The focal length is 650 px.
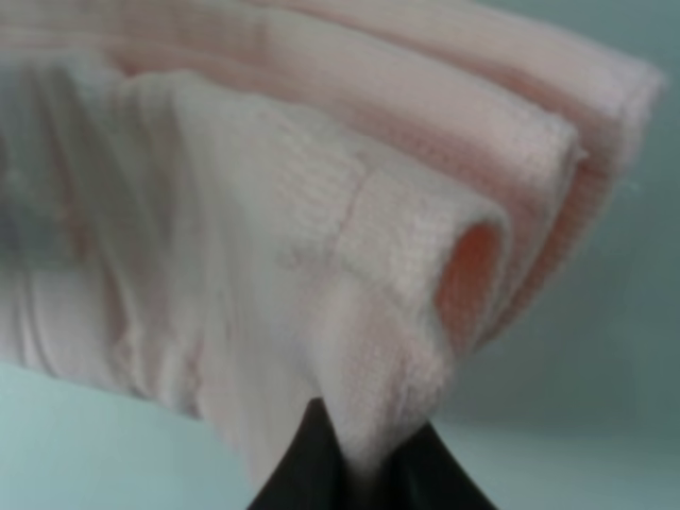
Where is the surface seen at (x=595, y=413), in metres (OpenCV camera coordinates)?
(0.070, 0.043, 0.182)

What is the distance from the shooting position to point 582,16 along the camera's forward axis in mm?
149

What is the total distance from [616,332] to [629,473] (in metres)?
0.044

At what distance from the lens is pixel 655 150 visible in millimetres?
152

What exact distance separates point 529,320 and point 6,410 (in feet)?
0.705

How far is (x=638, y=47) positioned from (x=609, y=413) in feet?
0.317

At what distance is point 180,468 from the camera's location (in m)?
0.244

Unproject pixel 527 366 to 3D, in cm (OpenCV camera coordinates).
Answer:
(5.2, 3.0, 18.2)

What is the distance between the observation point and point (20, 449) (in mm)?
276

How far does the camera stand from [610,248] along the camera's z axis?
0.540ft

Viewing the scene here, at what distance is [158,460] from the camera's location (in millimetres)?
247

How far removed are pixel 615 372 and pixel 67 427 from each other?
0.668ft

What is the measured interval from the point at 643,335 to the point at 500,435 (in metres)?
0.050

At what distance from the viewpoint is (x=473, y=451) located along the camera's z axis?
7.79 inches

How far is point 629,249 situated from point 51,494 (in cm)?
25.2

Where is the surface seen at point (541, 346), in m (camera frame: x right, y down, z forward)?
(0.055, 0.025, 0.179)

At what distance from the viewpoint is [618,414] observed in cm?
18.0

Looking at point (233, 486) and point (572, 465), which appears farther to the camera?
point (233, 486)

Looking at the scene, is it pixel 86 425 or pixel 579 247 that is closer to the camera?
pixel 579 247

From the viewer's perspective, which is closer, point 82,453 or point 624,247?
point 624,247

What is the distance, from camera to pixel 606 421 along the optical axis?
0.181m
